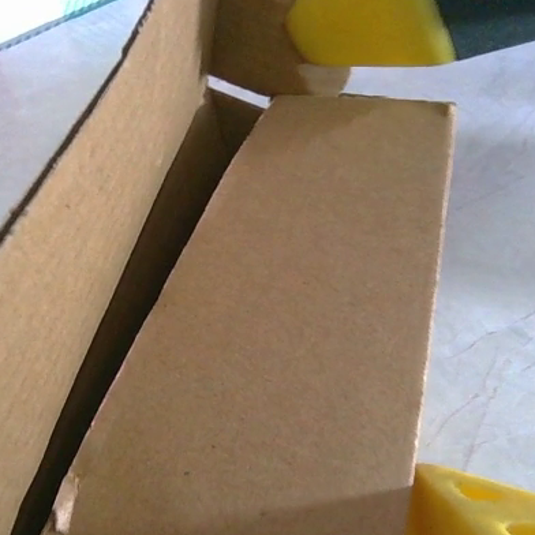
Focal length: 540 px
how much do i slide the jaws over and up or down so they're lined up on the box at pixel (x=243, y=456)
Answer in millimetres. Answer in JSON. Use signs: + is right and down.
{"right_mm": 4, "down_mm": -14}
Work out how far the box at pixel (x=243, y=456) is from the camera's viewpoint. Answer in millimetres. Answer in JSON.
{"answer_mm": 82}
